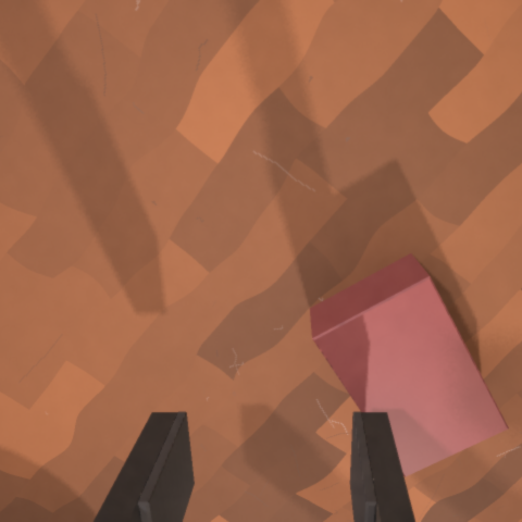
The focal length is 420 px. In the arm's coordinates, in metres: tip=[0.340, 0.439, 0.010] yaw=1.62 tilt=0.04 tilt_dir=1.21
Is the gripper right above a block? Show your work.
Block: at (407, 363)
Where the gripper would land: (275, 384)
Offset right in the image ~ 0.037 m
Offset up in the image ~ 0.019 m
Image right, in the arm's axes = (cos(yaw), sin(yaw)) = (cos(1.62), sin(1.62)) = (-0.049, 0.999)
Image up, in the arm's axes = (-sin(yaw), cos(yaw)) = (-0.999, -0.049)
Move = offset right * image right + offset up * image up = 0.037 * (-0.049, 0.999) + 0.019 * (-0.999, -0.049) = (-0.021, 0.036) m
New position = tip + move = (0.340, 0.439) + (-0.021, 0.036) = (0.319, 0.475) m
Length of the move = sqrt((-0.021)**2 + 0.036**2) = 0.042 m
Lined up (within 0.02 m)? 0.042 >= 0.02, so no
